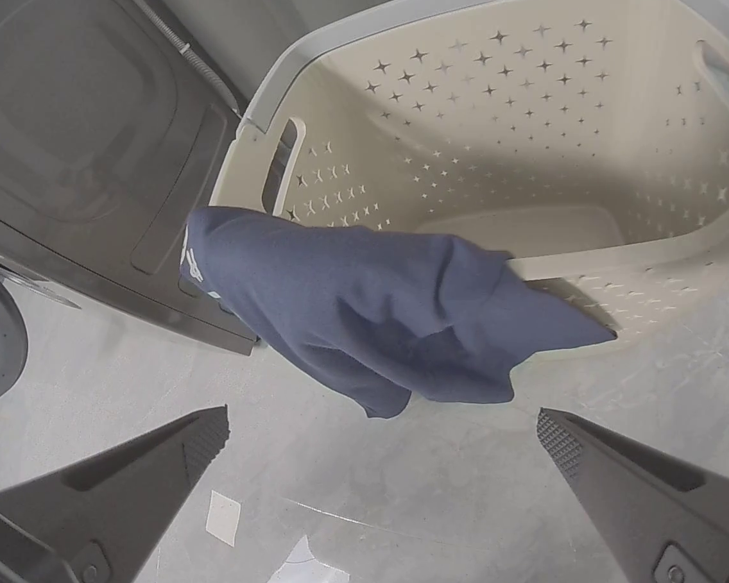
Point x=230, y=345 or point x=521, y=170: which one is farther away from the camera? point x=230, y=345
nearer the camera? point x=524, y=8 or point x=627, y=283 point x=627, y=283
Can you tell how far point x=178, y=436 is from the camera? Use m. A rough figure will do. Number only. 0.08
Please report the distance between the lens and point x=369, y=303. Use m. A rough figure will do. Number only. 0.16
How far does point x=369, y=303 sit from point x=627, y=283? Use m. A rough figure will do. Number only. 0.16
